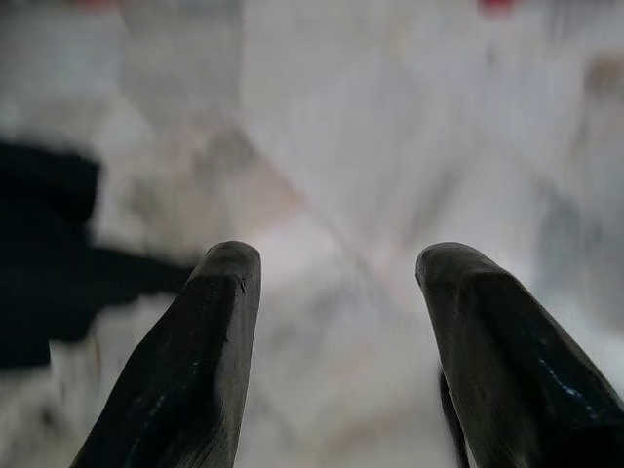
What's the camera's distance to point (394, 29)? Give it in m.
Roughly 0.822 metres.

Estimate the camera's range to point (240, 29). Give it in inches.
Roughly 35.2 inches.

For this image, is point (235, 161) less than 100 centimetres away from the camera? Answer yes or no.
Yes.

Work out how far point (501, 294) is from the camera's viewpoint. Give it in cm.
Roughly 6.8 centimetres.

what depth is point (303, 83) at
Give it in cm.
Roughly 83.3 centimetres.

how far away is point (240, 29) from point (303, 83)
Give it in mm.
Roughly 215 millimetres.

